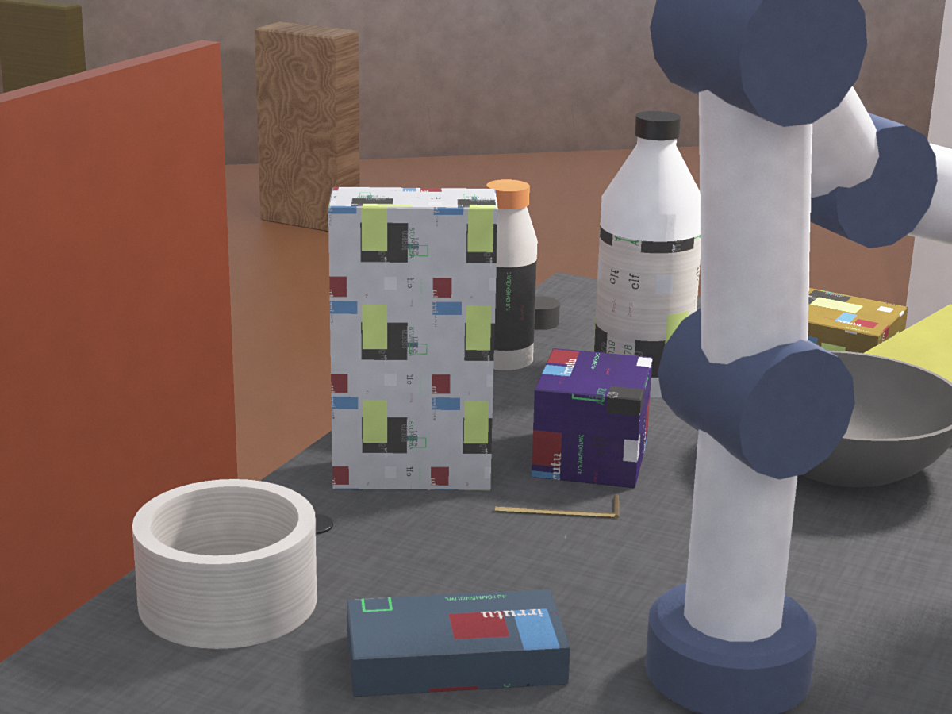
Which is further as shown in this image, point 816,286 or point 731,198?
point 816,286

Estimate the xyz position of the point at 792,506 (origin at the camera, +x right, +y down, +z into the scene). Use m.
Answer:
(0.145, 0.069, 0.723)

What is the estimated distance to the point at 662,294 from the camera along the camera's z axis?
106.2 centimetres

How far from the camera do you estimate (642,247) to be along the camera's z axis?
105.0 cm

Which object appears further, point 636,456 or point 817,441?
point 636,456

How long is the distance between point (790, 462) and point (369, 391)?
1.012 ft

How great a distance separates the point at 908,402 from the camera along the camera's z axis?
1.019 meters

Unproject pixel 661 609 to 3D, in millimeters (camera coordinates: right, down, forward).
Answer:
(89, 122, 761)

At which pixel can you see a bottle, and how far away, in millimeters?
[514,277], 1105 millimeters

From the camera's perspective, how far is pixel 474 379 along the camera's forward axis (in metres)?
0.924

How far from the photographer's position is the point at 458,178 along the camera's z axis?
12.833ft

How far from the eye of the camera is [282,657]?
2.555 feet

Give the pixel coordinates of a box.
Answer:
(591, 417)

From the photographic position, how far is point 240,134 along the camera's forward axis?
3963 millimetres

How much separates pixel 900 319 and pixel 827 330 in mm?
67

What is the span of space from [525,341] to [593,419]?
19.1 cm

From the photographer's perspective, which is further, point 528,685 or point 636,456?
point 636,456

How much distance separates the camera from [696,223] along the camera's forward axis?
1.057 m

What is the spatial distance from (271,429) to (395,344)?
5.308 feet
